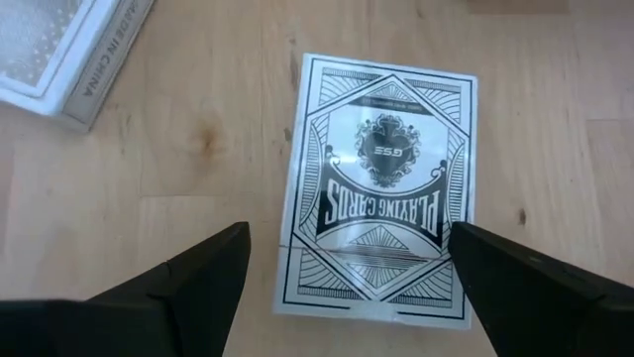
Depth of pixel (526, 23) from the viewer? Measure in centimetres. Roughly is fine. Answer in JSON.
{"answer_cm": 14}
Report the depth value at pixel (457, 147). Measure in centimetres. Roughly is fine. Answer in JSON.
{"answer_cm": 12}
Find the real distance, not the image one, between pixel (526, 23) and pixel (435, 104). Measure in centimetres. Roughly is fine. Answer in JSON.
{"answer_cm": 6}
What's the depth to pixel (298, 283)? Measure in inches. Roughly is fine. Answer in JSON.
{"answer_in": 4}
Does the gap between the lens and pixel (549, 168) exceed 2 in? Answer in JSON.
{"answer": true}
